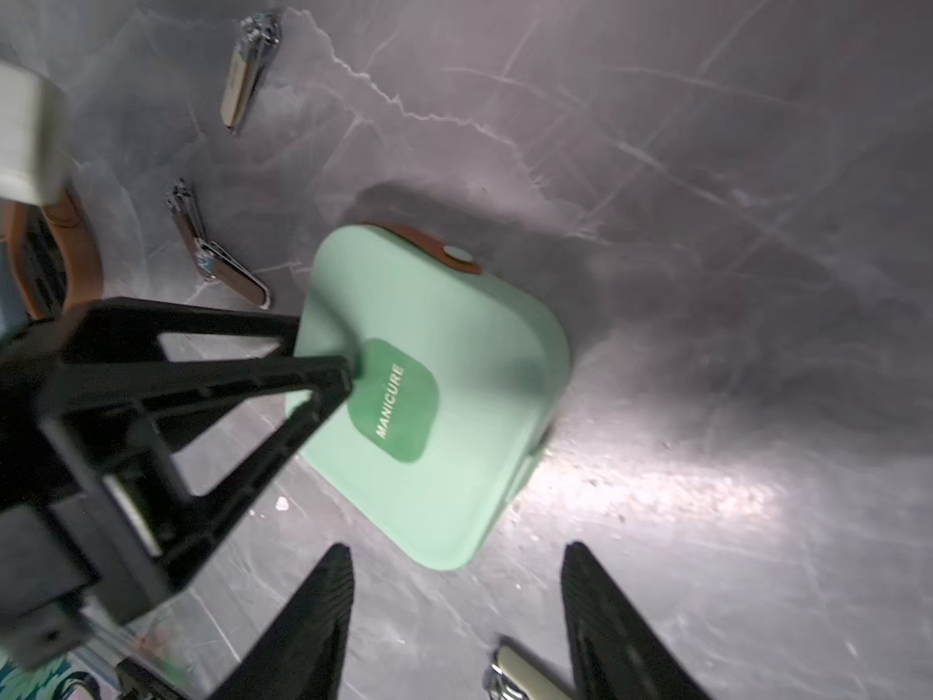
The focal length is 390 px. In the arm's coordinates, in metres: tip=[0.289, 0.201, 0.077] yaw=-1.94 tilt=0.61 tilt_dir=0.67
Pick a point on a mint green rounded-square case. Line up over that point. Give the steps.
Mint green rounded-square case: pixel (453, 346)
Spot straight below the gripper: (498, 494)
Offset right in the image ≈ -0.015 m
Offset up in the image ≈ 0.045 m
Image right, in the arm's axes = (cos(yaw), sin(yaw)) = (cos(-1.94), sin(-1.94)) = (-0.361, -0.933)
Image up, in the arm's axes = (-sin(yaw), cos(yaw)) = (0.933, -0.361)
Move = offset right * image right + offset up * image up = -0.015 * (-0.361, -0.933) + 0.045 * (0.933, -0.361) = (0.047, -0.002) m
Goal = tip + move = (0.289, 0.201) + (0.047, -0.002) = (0.336, 0.199) m
Length of the move = sqrt(0.047^2 + (-0.002)^2) = 0.047 m
Already lined up (within 0.02 m)? 0.047 >= 0.02, so no
